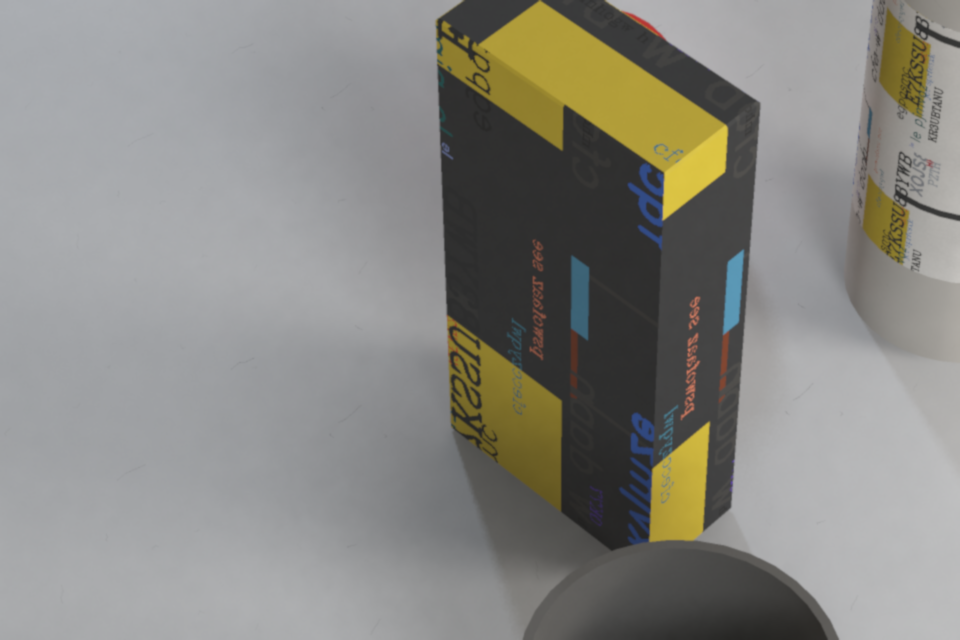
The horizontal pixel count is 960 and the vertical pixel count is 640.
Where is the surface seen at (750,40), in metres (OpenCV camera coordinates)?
(0.099, -0.102, 1.152)

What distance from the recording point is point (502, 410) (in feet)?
3.29

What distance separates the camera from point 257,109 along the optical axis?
1.13 m

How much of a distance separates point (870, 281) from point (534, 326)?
0.482 ft

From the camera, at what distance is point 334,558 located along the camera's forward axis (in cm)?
100.2

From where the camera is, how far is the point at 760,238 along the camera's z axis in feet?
3.57

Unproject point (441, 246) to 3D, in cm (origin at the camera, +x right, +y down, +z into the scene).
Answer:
(-1.3, -2.5, 108.9)

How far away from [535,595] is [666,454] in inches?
2.83

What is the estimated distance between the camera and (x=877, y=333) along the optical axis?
1.06 m

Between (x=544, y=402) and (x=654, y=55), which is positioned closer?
(x=654, y=55)

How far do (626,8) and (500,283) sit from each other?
0.24m

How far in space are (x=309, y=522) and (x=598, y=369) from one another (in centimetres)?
12.6

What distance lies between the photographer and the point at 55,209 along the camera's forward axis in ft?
3.62

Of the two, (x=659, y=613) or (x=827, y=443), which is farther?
(x=827, y=443)

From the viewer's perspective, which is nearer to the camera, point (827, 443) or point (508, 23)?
point (508, 23)

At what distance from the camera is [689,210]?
875 mm

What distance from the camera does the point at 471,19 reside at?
89.3 centimetres

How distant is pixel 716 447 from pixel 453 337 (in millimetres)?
91

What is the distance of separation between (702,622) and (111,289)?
0.871 ft

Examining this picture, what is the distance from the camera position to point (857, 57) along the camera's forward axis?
3.758 feet

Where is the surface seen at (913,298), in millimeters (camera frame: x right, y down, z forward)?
(143, -7, 1034)
